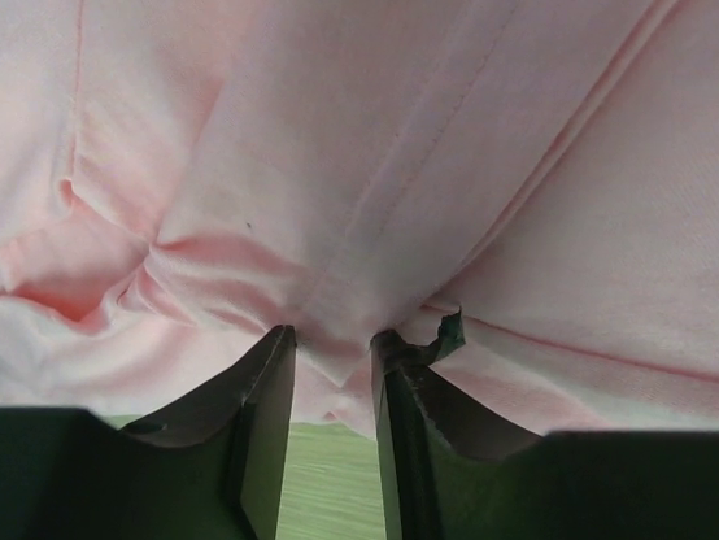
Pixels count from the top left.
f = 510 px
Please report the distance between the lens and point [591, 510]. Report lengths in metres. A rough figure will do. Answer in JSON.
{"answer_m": 0.03}
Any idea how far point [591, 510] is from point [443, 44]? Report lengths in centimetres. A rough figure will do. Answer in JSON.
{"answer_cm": 8}
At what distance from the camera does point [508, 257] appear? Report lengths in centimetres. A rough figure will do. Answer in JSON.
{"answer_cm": 11}
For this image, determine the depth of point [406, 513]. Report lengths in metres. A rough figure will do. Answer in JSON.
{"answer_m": 0.07}
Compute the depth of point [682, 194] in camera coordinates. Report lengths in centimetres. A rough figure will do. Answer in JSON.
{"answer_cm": 9}
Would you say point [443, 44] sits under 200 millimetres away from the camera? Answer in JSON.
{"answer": true}
